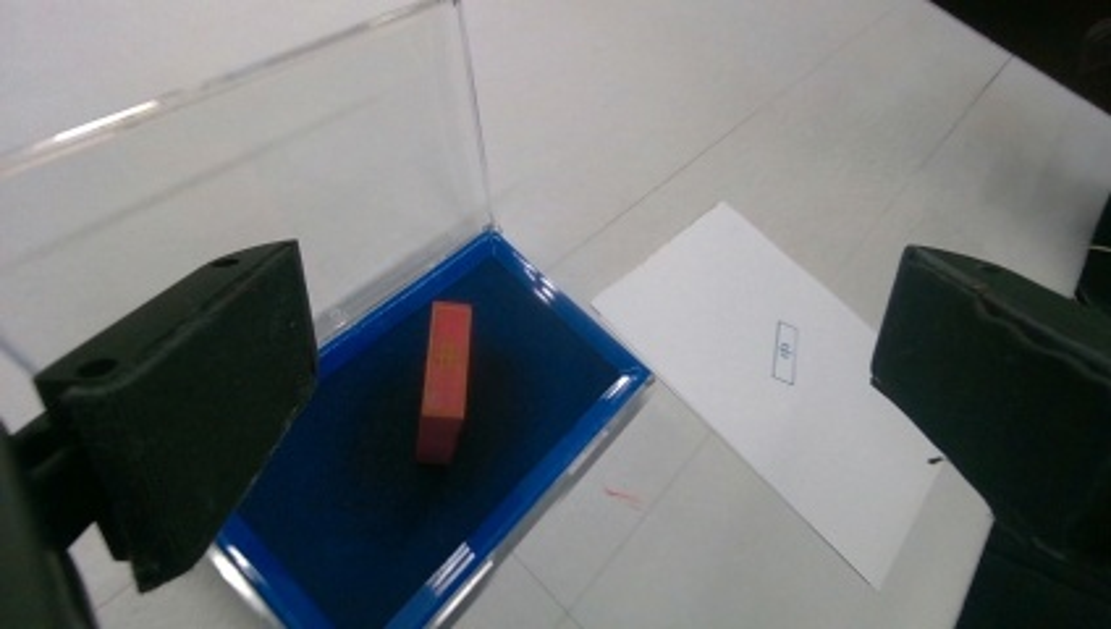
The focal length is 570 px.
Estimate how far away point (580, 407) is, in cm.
19.4
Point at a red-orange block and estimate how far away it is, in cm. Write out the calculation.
Position in the image: (449, 381)
Opposite edges: (426, 380), (467, 385)
Size in pixels = √((467 - 426)² + (385 - 380)²) = 41 px
Real size ≈ 1.0 cm
Depth = focal length × real size / size in pixels = 570 × 1.0 / 41 = 13.9 cm
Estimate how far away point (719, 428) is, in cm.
21.9
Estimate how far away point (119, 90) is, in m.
0.229
